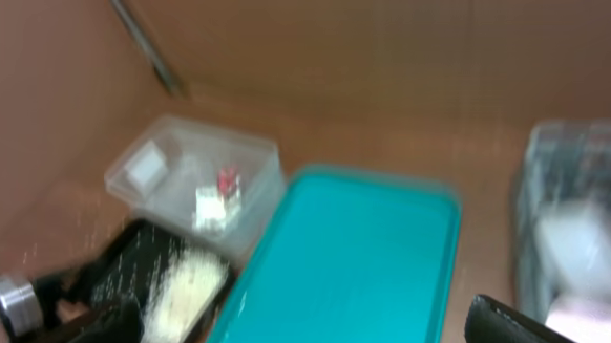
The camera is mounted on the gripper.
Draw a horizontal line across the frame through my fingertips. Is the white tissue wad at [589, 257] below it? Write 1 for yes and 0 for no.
0
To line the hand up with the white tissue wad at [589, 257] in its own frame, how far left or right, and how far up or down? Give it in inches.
right 12, down 6
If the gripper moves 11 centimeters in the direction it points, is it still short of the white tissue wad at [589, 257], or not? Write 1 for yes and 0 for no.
1
